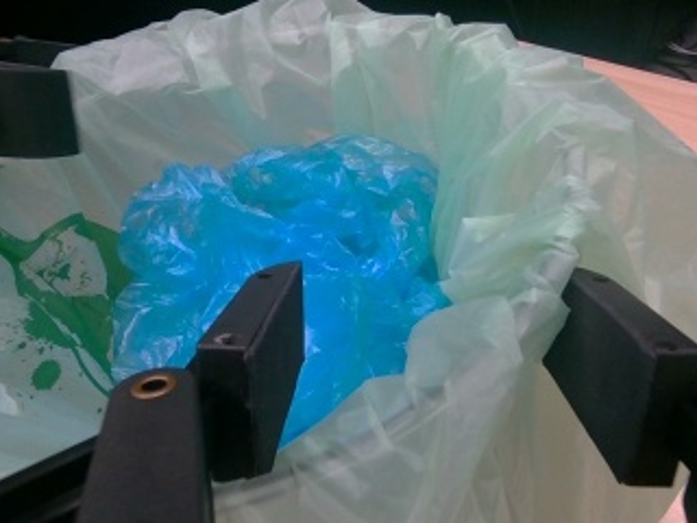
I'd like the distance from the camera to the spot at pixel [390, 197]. 17.4 cm
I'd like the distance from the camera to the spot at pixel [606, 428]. 7.1 cm
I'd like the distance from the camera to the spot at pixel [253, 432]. 6.8 cm
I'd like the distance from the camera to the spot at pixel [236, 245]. 18.5 cm
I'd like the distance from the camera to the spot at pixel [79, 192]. 19.2 cm
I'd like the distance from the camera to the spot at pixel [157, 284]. 17.9 cm
